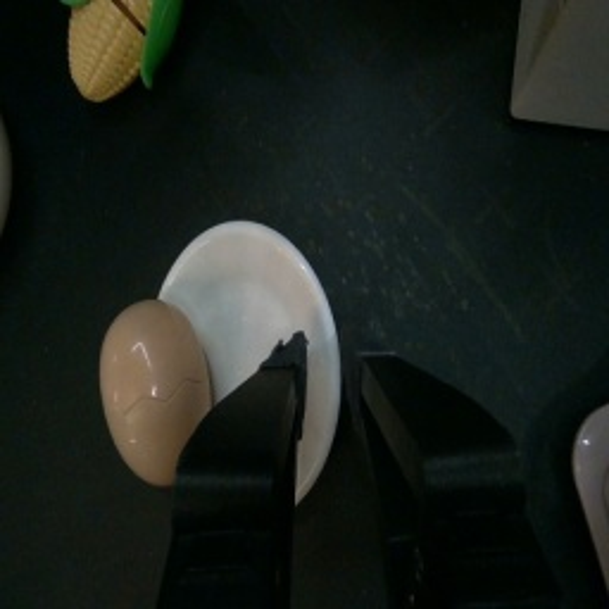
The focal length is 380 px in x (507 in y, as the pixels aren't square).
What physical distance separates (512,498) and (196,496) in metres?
0.060

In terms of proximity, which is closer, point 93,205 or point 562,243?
point 562,243

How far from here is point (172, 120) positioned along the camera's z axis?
8.24 inches

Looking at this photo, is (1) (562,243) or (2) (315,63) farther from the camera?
(2) (315,63)

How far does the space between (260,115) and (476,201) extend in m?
0.114

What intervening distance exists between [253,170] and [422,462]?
15.4 cm

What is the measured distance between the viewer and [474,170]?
174 mm

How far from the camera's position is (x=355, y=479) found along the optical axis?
0.546 feet

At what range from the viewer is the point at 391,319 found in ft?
0.567

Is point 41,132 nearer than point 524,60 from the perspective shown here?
No

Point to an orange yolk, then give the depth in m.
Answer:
(148, 386), 0.143 m

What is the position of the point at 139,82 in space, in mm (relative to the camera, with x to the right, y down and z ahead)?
(-96, -98, 216)

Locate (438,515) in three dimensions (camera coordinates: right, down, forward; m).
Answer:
(0.026, 0.030, 0.070)

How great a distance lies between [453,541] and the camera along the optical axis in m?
0.068

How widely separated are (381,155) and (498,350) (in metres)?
0.087

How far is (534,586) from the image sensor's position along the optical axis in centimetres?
6.2

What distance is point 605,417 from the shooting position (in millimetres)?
143

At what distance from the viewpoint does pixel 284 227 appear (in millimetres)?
188
